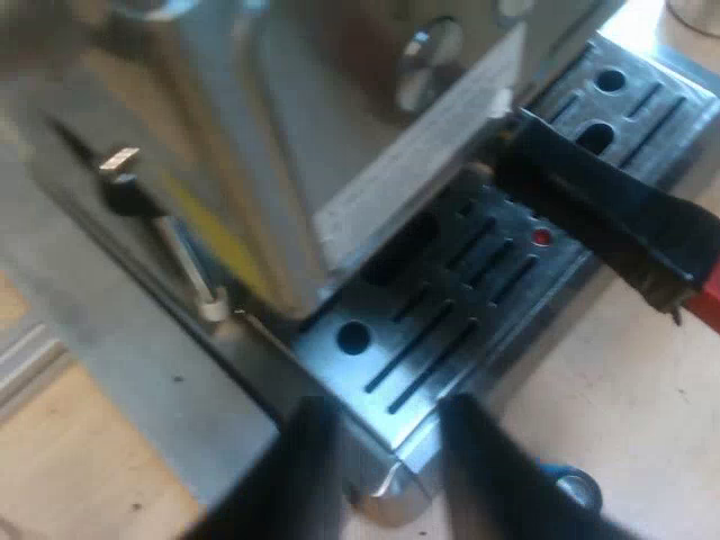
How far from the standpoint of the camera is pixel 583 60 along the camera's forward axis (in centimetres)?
41.0

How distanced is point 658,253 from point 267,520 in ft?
0.524

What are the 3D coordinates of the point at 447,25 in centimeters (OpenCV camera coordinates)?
(1.5, -5.1, 13.3)

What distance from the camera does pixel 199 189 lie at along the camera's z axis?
133 mm

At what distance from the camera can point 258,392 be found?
0.348 meters

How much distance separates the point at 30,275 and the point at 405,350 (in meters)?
0.218

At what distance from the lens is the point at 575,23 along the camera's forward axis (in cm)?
18.3

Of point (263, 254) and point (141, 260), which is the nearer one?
point (263, 254)

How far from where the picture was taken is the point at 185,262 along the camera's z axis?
0.302 m

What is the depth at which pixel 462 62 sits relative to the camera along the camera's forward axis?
147 mm

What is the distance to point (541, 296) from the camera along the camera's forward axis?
0.350 meters

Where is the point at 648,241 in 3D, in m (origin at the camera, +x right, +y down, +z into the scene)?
(0.082, -0.013, 0.202)

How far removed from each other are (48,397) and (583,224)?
334mm

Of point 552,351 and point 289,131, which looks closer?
point 289,131

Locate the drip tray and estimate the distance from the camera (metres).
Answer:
(450, 326), 0.348 metres

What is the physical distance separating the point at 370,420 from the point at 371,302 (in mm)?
63

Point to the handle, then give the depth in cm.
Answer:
(608, 214), 20.7 cm

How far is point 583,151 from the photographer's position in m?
0.215

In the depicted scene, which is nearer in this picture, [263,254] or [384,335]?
[263,254]
